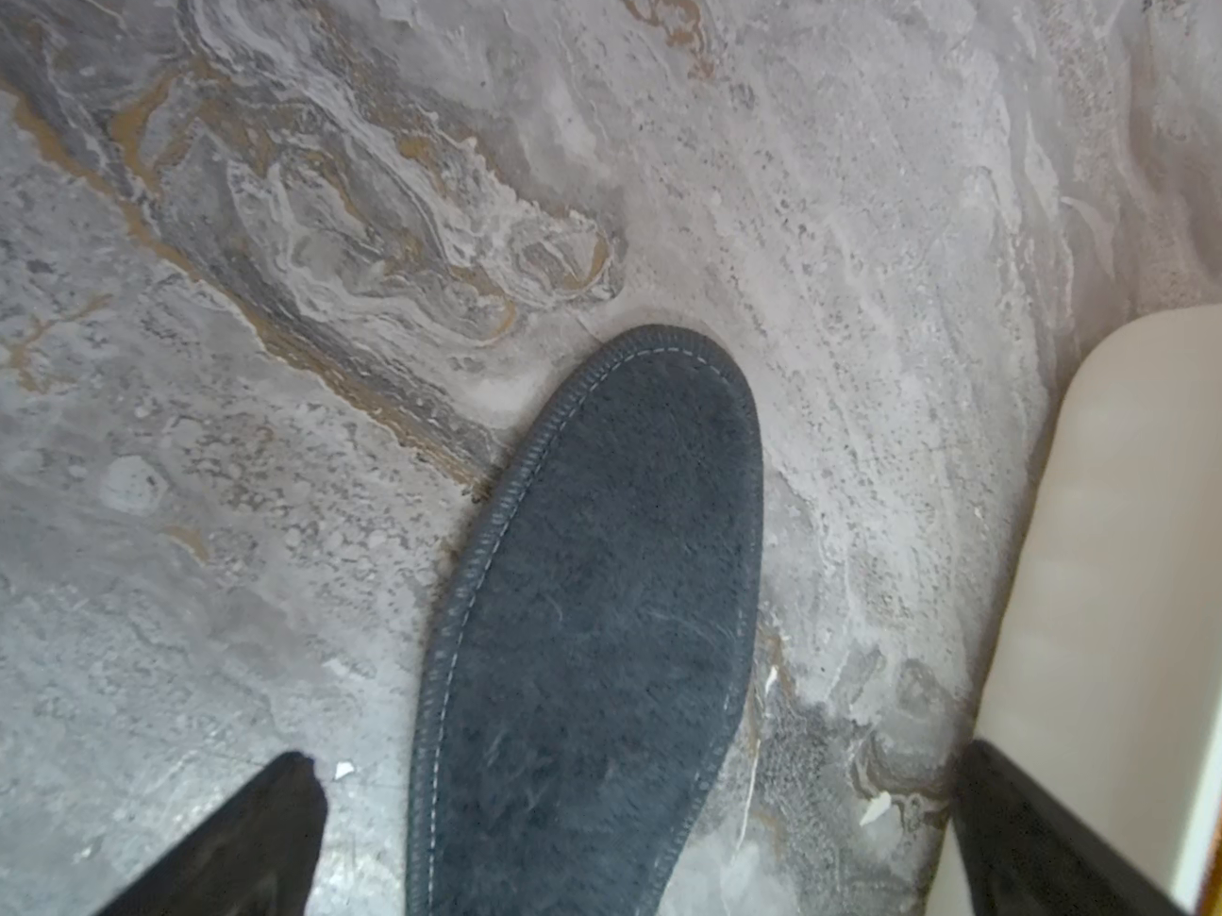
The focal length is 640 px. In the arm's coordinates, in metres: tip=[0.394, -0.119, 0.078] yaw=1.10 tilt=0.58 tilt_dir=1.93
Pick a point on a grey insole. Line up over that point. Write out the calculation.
Grey insole: at (592, 620)
Where the gripper would land: (539, 635)
Offset right in the picture ≈ 0.013 m
Offset up in the picture ≈ 0.002 m
Picture right, in the arm's axes = (cos(yaw), sin(yaw)) = (cos(1.10), sin(1.10)) = (0.454, 0.891)
Picture up, in the arm's axes = (-sin(yaw), cos(yaw)) = (-0.891, 0.454)
Move = offset right × picture right + offset up × picture up = 0.013 × (0.454, 0.891) + 0.002 × (-0.891, 0.454) = (0.004, 0.012) m
Target = tip + move = (0.394, -0.119) + (0.004, 0.012) = (0.398, -0.107) m
Length of the move = √(0.004² + 0.012²) = 0.013 m
Lined up already (within 0.02 m)? 0.013 < 0.02, so yes
